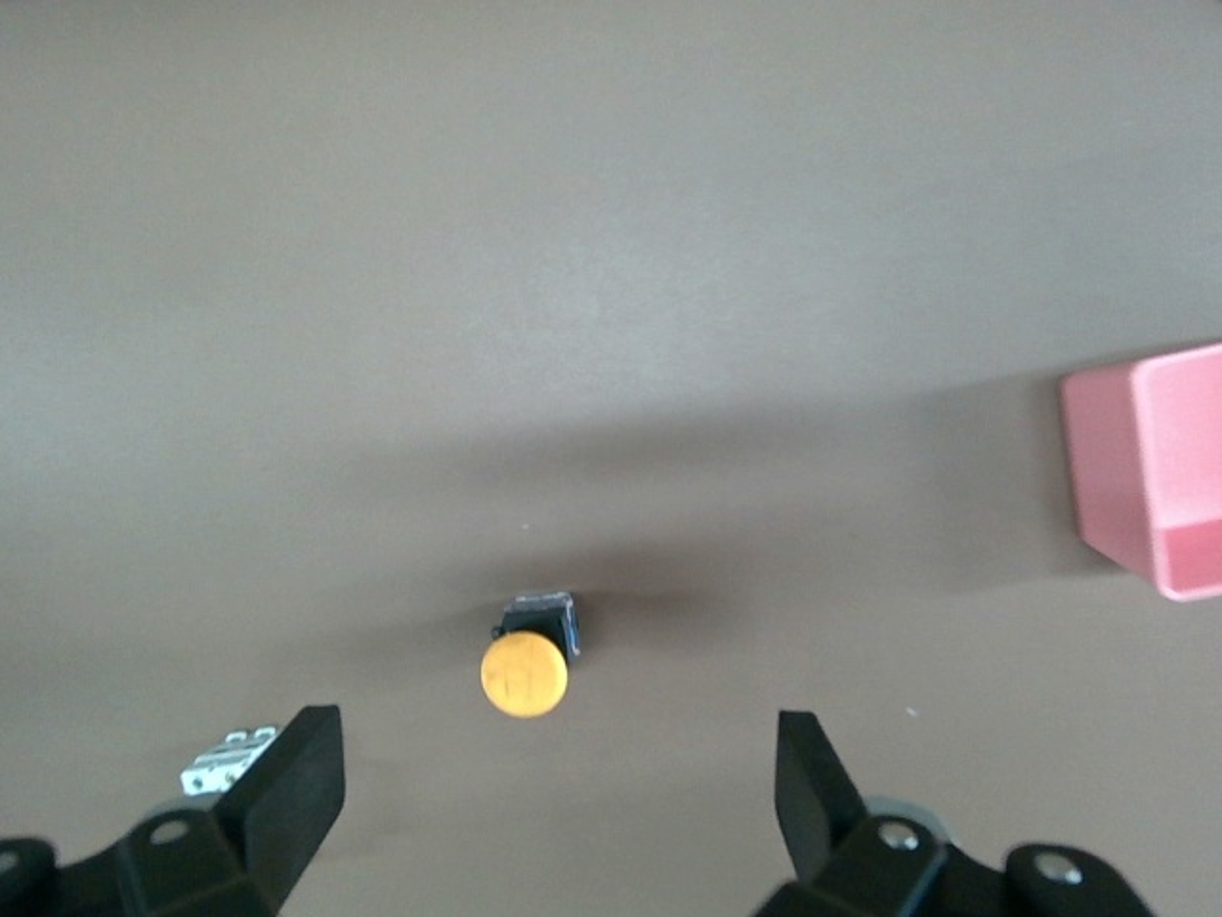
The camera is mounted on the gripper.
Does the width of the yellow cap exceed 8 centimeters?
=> nope
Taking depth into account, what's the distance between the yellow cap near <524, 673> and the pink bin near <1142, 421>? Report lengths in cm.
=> 29.5 centimeters
